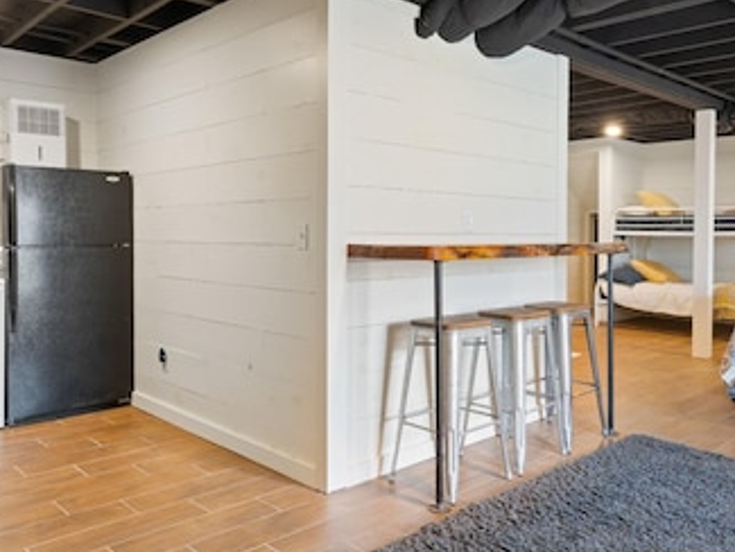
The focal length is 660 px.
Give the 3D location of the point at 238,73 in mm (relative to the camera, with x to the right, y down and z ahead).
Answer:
(-663, -1082, 3573)

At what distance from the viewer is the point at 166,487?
3.29m

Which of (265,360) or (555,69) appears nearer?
(265,360)

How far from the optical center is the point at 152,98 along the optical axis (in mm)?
4387

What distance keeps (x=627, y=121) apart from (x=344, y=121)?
5.28 m

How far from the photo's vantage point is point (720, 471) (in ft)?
10.2

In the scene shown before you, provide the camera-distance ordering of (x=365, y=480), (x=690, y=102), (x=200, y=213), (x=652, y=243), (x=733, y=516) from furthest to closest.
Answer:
1. (x=652, y=243)
2. (x=690, y=102)
3. (x=200, y=213)
4. (x=365, y=480)
5. (x=733, y=516)

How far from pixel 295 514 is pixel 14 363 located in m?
2.38

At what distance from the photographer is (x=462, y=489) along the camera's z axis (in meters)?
3.09

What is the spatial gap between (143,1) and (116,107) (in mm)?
1166

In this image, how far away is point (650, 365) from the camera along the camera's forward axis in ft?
18.7

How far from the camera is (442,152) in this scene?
3.51 meters

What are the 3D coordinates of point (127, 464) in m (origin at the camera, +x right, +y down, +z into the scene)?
(-1.18, 0.94, 3.62)

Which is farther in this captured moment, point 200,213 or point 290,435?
point 200,213

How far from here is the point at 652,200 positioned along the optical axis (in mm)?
7914

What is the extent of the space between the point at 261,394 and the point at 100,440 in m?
1.13

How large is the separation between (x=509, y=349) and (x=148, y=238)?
8.38ft

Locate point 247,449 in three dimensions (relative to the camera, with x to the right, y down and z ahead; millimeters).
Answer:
(-596, 890, 3625)

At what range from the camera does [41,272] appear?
443 centimetres

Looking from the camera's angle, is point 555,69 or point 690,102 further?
point 690,102

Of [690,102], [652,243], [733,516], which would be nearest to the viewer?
[733,516]

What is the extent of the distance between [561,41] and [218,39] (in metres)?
2.08

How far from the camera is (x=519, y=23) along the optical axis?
3260 mm
